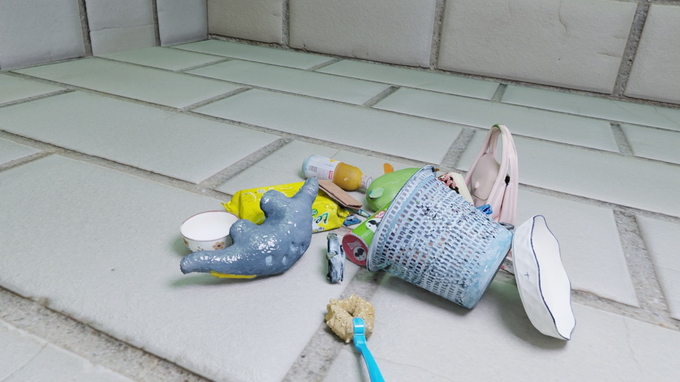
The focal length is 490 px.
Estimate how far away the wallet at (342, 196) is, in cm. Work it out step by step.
Opposite edges: (318, 179), (358, 209)
Actual size ≈ 11.3 cm
Apparent size = √((358 - 318)² + (209 - 179)²) = 50 px
Depth = focal length · actual size / apparent size = 490 · 11.3 / 50 = 110.7 cm
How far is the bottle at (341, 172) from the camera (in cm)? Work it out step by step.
Opposite edges: (302, 163), (370, 183)
Actual size ≈ 18.6 cm
Apparent size = √((370 - 302)² + (183 - 163)²) = 71 px
Depth = focal length · actual size / apparent size = 490 · 18.6 / 71 = 128.4 cm
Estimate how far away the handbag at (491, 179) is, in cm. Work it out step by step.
Opposite edges: (501, 124), (495, 220)
Actual size ≈ 22.4 cm
Apparent size = √((501 - 495)² + (220 - 124)²) = 96 px
Depth = focal length · actual size / apparent size = 490 · 22.4 / 96 = 114.3 cm
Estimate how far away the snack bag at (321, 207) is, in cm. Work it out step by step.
Opposite edges: (231, 197), (349, 214)
Actual size ≈ 26.3 cm
Apparent size = √((349 - 231)² + (214 - 197)²) = 119 px
Depth = focal length · actual size / apparent size = 490 · 26.3 / 119 = 108.3 cm
